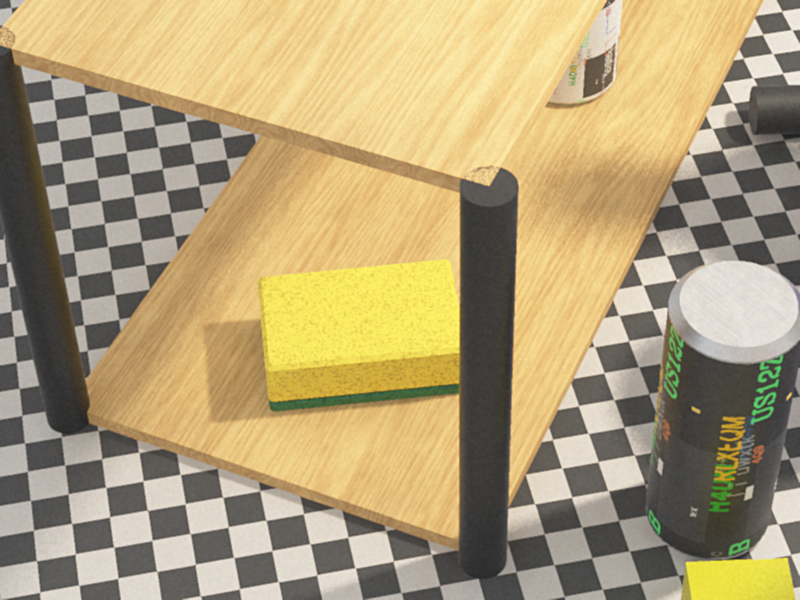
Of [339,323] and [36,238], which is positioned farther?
[339,323]

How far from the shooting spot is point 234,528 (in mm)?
868

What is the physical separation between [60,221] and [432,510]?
262mm

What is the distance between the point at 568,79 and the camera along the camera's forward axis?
102.2 centimetres

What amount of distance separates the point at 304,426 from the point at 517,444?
3.74 inches

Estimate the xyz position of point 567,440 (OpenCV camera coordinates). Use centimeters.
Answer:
(7.5, 6.3, 89.8)

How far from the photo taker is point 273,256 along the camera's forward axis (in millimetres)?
969

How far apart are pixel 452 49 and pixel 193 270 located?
0.261 m

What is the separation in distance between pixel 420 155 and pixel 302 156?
12.47 inches

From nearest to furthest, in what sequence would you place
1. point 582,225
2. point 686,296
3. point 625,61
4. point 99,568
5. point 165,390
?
1. point 686,296
2. point 99,568
3. point 165,390
4. point 582,225
5. point 625,61

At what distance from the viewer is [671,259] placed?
3.192ft

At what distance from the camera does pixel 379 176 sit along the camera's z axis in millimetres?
1006

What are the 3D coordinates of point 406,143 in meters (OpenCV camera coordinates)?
(0.002, -0.055, 0.710)

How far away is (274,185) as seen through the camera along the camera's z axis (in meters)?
1.003

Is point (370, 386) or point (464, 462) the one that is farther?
point (370, 386)

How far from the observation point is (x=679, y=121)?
1029mm

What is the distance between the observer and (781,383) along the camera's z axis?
0.772 metres
